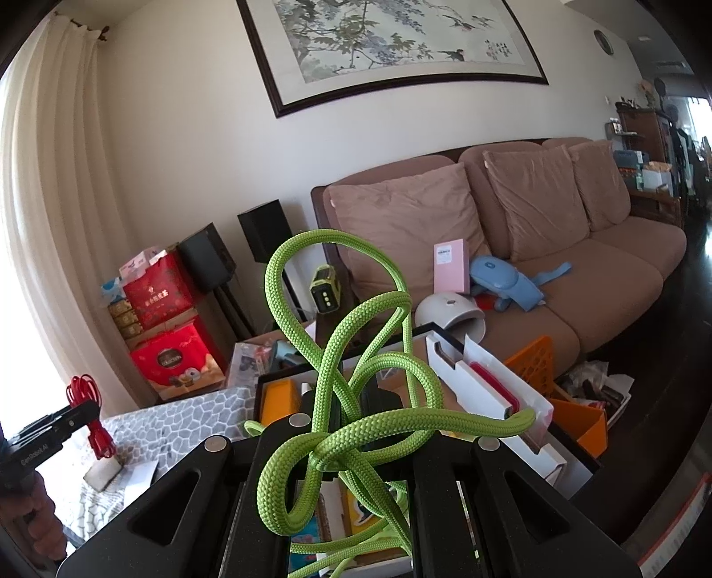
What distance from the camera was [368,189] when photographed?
969mm

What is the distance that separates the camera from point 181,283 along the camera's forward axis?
84.8 centimetres

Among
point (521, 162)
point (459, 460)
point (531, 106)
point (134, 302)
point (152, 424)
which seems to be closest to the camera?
point (459, 460)

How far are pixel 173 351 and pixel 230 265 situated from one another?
1.317 feet

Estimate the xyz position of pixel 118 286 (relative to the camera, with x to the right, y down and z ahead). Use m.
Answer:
(-0.899, -0.036, 0.791)

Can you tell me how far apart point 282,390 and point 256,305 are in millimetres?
990

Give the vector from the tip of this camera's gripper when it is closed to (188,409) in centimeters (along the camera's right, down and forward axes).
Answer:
(-32.7, 19.6, 32.5)

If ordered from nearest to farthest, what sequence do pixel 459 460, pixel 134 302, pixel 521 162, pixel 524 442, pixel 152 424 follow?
pixel 459 460 → pixel 524 442 → pixel 152 424 → pixel 134 302 → pixel 521 162

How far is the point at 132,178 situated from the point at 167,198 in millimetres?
268

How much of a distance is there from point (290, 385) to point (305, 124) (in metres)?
1.13

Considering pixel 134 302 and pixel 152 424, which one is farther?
pixel 134 302

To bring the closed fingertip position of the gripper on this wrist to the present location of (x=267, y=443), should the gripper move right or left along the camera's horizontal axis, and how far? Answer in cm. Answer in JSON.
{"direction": "left", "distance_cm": 2.5}

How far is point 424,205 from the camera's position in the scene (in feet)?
3.06

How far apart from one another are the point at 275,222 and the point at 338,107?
2.024ft

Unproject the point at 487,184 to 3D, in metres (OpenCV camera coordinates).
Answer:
(0.581, -0.466, 0.980)

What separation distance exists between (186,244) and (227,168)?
1.440ft

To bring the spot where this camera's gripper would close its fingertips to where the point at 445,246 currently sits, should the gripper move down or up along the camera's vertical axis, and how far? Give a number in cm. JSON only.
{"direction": "up", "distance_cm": 19.5}

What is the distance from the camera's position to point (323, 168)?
1.13 m

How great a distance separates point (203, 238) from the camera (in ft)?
2.91

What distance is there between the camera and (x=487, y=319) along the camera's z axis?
748 millimetres

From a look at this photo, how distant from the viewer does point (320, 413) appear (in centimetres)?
7.9

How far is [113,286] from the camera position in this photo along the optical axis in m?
0.78

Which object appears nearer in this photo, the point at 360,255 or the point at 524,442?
the point at 524,442

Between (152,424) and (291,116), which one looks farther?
(291,116)

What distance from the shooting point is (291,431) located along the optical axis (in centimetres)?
7.7

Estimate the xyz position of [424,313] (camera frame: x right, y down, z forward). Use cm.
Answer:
(21.2, 5.0, 74.9)

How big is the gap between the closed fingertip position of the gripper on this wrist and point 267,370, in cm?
76.2
